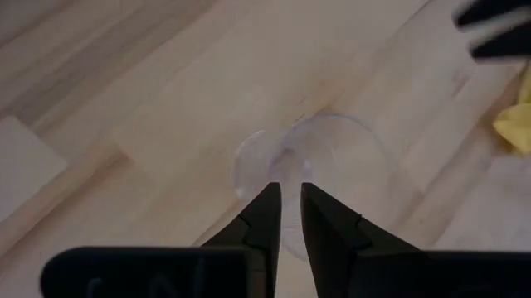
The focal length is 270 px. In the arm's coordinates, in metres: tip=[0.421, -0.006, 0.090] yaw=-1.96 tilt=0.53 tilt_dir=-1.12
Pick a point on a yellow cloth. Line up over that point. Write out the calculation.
Yellow cloth: at (511, 123)
Where the gripper would land: (234, 182)
Gap right in the image ≈ 0.285 m
Gap up in the image ≈ 0.054 m
Image right, in the arm's axes = (cos(yaw), sin(yaw)) = (cos(-1.96), sin(-1.96)) = (-0.379, -0.925)
Image up, in the arm's axes = (-sin(yaw), cos(yaw)) = (0.925, -0.379)
Move = gap right × image right + gap up × image up = 0.285 × (-0.379, -0.925) + 0.054 × (0.925, -0.379) = (-0.058, -0.284) m
New position = tip + move = (0.421, -0.006) + (-0.058, -0.284) = (0.363, -0.290) m
Length of the move = √((-0.058)² + (-0.284)²) = 0.290 m
Lined up before moving (within 0.02 m)? 0.290 ≥ 0.02, so no
